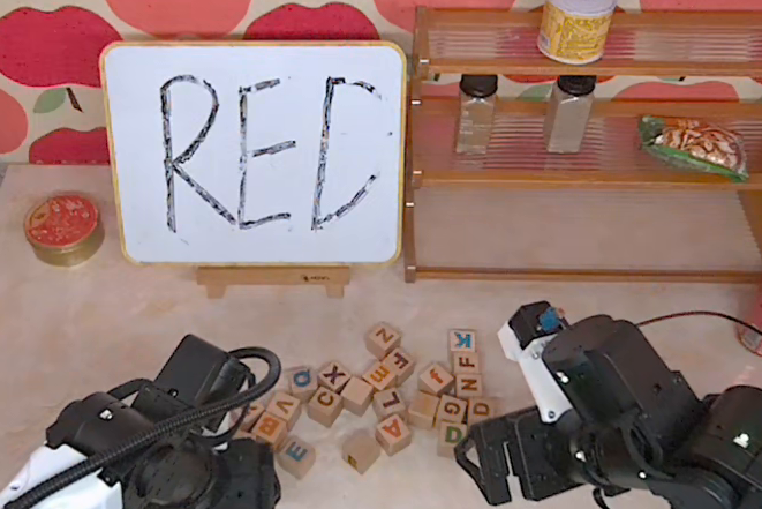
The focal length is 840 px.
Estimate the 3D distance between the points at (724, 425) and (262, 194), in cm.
62.1
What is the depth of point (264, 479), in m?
0.743
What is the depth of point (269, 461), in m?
0.753
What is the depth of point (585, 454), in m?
0.616
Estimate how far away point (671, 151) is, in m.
0.974
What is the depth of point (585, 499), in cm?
92.3
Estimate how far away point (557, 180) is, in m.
1.008
